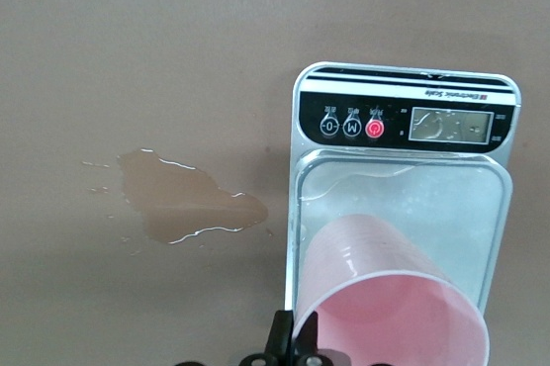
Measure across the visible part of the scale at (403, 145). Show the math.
Physical size ≈ 14.3 cm
Edge pixels: (290, 185), (510, 196)
Size in the image = √((510 − 290)² + (196 − 185)²) = 220 px
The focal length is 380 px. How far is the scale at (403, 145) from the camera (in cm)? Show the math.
Depth = focal length × physical size ÷ size in the image = 380 × 14.3 ÷ 220 = 24.7 cm
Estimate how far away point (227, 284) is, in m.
0.298
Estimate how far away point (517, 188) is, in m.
0.289
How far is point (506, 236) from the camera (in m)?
0.302
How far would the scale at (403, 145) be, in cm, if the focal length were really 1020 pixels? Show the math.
Depth = focal length × physical size ÷ size in the image = 1020 × 14.3 ÷ 220 = 66.3 cm
